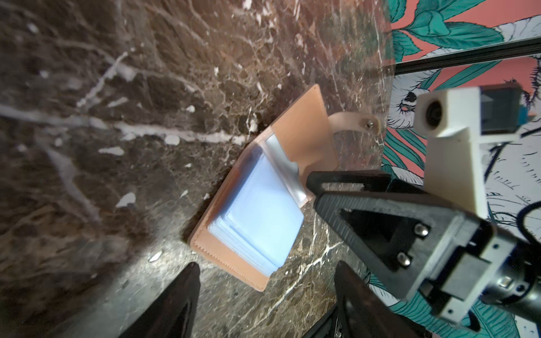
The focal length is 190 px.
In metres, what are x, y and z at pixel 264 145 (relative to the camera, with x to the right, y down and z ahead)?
(0.000, -0.014, 0.159)

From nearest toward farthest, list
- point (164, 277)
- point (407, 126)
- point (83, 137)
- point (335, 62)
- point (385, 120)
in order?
point (83, 137)
point (164, 277)
point (335, 62)
point (385, 120)
point (407, 126)

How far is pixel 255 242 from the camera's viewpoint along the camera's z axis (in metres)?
0.146

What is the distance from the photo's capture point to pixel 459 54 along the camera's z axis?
25.35 inches

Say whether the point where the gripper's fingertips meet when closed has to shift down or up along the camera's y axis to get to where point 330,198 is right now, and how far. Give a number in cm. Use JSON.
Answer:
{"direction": "up", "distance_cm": 2.8}

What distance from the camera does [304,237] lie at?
249 mm

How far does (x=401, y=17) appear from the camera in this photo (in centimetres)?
58.1

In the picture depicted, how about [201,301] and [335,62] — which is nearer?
[201,301]

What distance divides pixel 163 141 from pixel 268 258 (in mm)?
120

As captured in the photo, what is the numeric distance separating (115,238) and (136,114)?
2.25 inches

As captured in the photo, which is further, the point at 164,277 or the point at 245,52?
the point at 245,52

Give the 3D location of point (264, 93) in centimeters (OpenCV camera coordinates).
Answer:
(-0.1, -5.6, 16.4)

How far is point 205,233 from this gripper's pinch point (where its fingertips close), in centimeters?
4.9

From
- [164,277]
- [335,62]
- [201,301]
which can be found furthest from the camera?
[335,62]

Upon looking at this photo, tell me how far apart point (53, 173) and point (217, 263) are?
0.331 ft

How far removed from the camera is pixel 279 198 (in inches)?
6.42

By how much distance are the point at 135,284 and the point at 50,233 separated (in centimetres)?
4.5

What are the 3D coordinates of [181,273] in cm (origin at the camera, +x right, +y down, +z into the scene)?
(-3.7, 4.6, 8.4)

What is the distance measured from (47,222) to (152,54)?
0.082 meters

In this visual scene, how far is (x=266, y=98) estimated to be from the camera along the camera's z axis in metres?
0.166

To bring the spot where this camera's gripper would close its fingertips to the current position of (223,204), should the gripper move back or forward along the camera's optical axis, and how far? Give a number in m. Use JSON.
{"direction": "forward", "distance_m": 0.034}

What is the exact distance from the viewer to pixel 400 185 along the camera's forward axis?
0.169 meters

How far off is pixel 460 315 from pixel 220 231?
0.158m

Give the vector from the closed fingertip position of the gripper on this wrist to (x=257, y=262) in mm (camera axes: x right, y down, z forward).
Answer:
(-6, 28, 66)

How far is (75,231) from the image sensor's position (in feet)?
0.264

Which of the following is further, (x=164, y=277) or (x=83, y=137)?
(x=164, y=277)

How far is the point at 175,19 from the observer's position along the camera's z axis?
10.3cm
